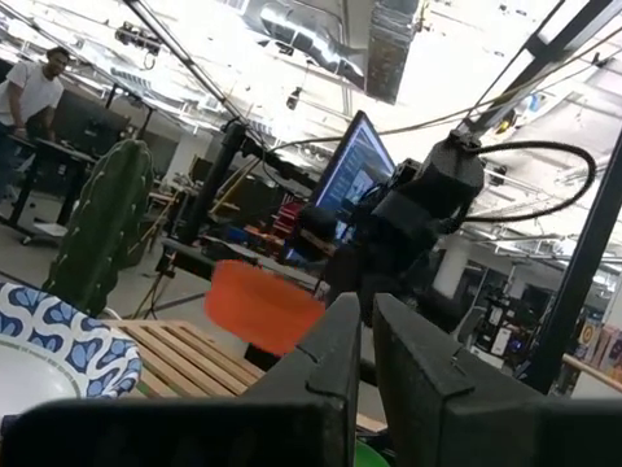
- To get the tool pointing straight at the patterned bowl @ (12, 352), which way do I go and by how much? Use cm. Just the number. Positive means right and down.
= [-21.6, 10.6]
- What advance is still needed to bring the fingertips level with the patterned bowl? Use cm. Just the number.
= 13.1
